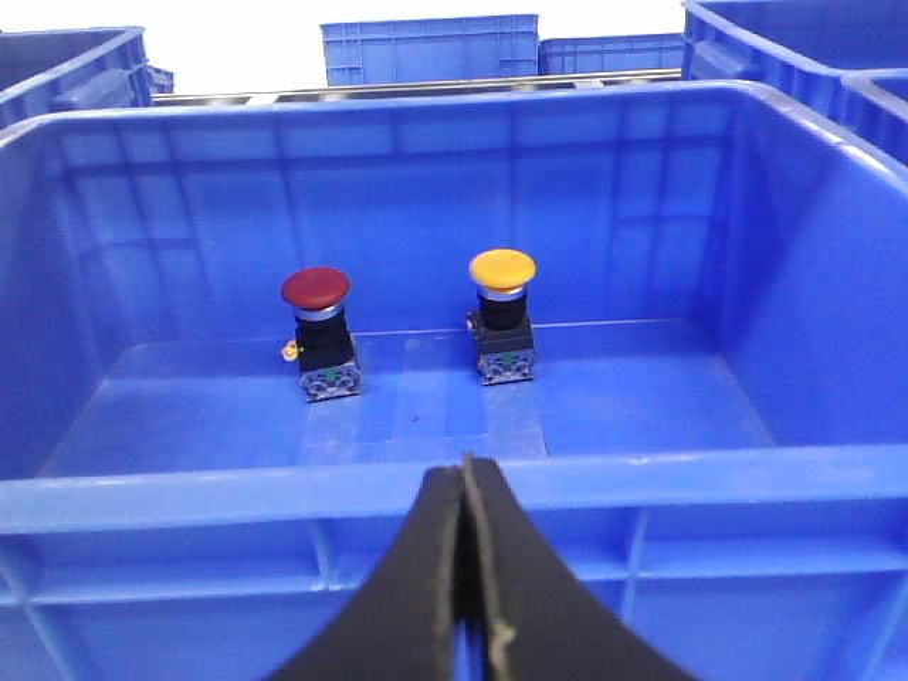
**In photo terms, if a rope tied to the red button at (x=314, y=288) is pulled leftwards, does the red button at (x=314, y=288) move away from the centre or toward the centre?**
Away from the centre

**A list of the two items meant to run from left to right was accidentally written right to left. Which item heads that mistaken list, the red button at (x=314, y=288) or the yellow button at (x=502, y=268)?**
The yellow button

